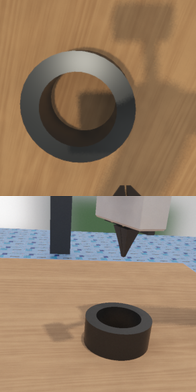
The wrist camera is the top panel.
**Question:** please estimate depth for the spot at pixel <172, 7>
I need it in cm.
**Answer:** 23.7 centimeters

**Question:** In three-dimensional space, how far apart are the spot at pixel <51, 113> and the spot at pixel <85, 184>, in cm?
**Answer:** 10.9 centimeters

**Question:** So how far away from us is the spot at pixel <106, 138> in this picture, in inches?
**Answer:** 8.7 inches

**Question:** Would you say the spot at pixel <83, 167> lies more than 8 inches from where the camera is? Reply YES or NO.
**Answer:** YES

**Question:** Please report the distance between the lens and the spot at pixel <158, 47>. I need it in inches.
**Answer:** 9.7 inches

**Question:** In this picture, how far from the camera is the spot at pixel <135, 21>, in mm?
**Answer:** 242 millimeters

